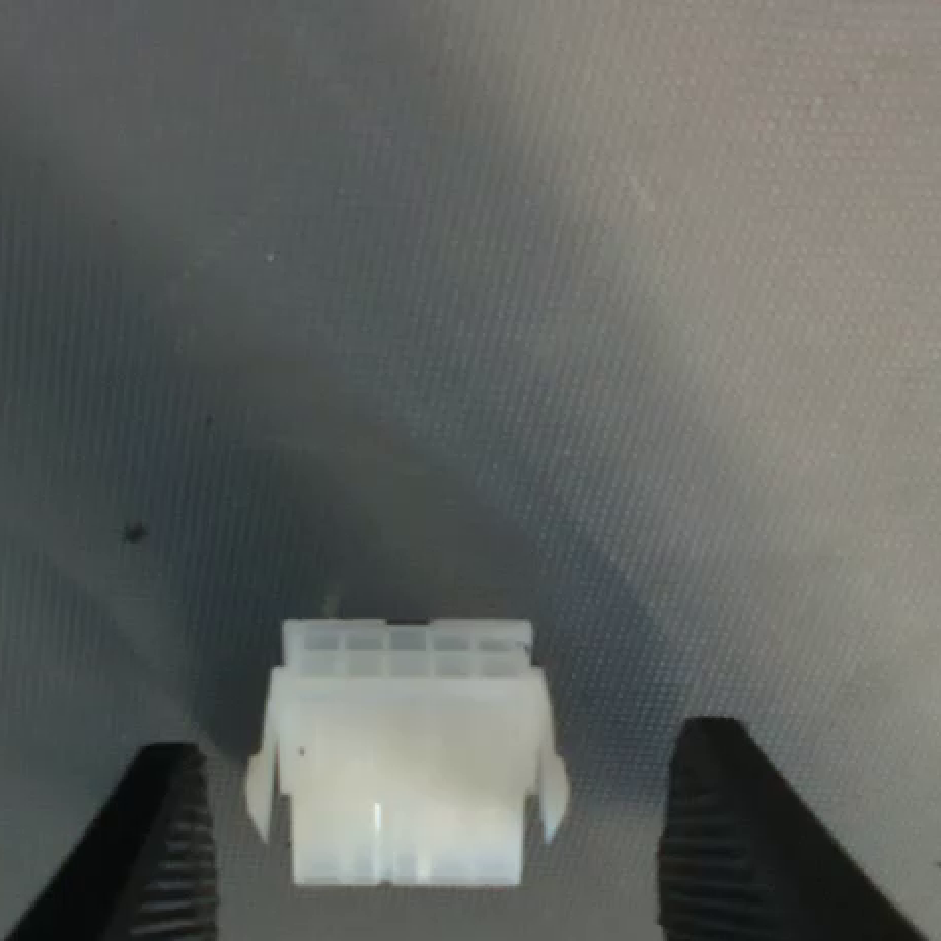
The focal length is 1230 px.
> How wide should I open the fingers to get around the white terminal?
3 centimeters.
